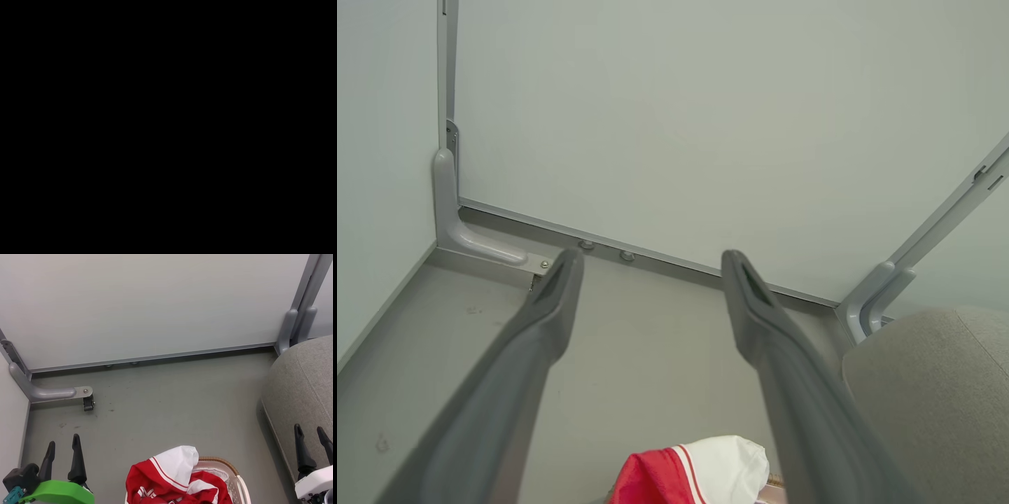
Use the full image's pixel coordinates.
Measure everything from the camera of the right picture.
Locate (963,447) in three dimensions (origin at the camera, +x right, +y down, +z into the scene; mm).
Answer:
(371, 249, 453)

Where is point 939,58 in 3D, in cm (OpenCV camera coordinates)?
(42.5, -30.9, 55.1)

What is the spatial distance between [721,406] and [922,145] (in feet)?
1.978

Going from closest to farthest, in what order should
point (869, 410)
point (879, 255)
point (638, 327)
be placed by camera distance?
1. point (869, 410)
2. point (638, 327)
3. point (879, 255)

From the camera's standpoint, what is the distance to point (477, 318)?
0.570 meters

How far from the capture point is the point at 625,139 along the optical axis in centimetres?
59.7

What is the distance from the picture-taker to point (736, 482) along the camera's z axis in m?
0.387

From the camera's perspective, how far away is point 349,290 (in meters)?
0.348

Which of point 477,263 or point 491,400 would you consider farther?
point 477,263

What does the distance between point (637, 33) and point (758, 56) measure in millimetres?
191

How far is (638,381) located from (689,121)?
46.6 centimetres

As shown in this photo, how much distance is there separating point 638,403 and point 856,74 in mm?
649

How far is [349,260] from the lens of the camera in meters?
0.334

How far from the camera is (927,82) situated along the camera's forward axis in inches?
22.58

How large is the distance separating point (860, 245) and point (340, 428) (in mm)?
958

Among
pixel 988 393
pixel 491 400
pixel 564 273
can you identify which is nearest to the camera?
pixel 491 400

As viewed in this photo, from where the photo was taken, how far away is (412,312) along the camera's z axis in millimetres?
527

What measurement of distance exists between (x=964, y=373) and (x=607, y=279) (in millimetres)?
620

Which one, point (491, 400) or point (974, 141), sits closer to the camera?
point (491, 400)

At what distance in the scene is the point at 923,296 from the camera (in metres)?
0.912

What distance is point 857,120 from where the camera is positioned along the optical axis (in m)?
0.608

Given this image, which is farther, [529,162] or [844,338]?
[844,338]

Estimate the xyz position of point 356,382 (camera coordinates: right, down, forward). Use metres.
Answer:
(-0.437, 0.183, 0.426)
